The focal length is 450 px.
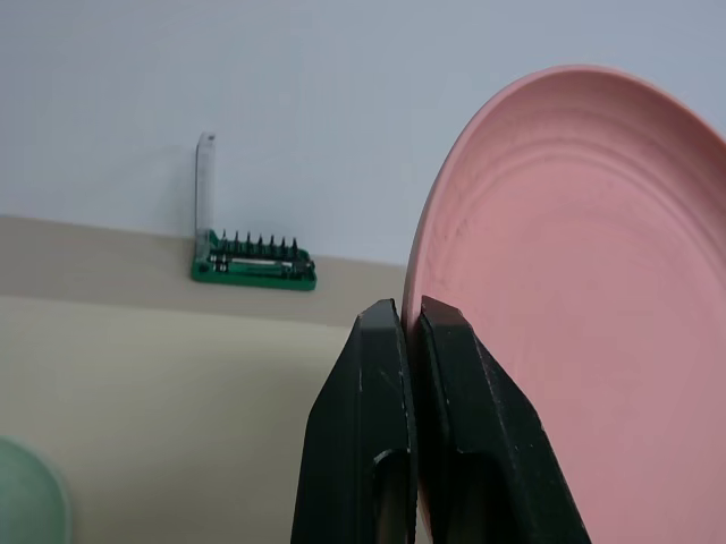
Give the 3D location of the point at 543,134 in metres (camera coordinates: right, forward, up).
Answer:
(0.060, 0.151, 0.046)

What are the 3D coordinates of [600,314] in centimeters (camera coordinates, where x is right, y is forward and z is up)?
(7.9, 15.0, -1.4)

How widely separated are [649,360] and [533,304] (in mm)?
54

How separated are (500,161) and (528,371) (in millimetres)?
65

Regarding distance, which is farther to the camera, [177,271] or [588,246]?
[177,271]

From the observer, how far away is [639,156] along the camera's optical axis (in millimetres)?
171

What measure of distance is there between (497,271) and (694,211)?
4.20 inches

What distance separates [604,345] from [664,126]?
87 mm

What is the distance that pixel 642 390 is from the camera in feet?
0.486

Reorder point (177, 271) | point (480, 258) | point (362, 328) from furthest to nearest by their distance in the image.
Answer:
1. point (177, 271)
2. point (480, 258)
3. point (362, 328)

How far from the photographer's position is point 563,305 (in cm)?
14.4

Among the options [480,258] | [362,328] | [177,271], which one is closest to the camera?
[362,328]

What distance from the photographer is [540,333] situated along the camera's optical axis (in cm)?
13.5

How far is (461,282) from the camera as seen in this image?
0.126 meters

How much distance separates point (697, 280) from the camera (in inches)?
7.12

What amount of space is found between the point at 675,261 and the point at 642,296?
1.15 inches

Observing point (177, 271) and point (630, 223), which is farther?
point (177, 271)

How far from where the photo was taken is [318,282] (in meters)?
0.634

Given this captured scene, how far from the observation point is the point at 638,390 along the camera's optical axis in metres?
0.147

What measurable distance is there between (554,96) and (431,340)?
11.0cm

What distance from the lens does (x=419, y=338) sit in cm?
8.2

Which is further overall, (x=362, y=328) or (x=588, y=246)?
(x=588, y=246)

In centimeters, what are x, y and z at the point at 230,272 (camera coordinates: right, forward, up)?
(-17.2, 57.7, -0.1)
